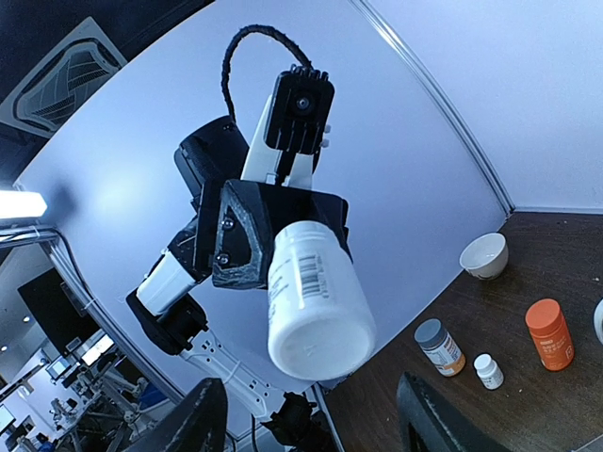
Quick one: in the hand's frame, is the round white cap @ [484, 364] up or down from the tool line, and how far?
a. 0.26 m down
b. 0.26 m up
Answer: a
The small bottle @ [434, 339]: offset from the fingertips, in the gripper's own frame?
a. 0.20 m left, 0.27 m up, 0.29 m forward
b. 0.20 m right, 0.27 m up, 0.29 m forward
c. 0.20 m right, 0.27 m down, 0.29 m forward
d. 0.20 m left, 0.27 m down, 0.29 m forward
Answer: c
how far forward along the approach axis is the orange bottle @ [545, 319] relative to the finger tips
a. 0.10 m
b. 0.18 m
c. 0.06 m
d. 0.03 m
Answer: b
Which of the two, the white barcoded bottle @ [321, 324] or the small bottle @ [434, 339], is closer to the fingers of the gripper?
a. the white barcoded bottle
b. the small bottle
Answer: a
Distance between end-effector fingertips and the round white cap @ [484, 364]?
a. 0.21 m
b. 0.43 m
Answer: b
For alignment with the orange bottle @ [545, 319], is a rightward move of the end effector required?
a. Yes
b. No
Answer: a
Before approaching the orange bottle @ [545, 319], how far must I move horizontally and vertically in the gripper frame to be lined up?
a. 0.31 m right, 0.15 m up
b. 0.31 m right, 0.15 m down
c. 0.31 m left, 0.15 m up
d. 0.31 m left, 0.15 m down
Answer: b
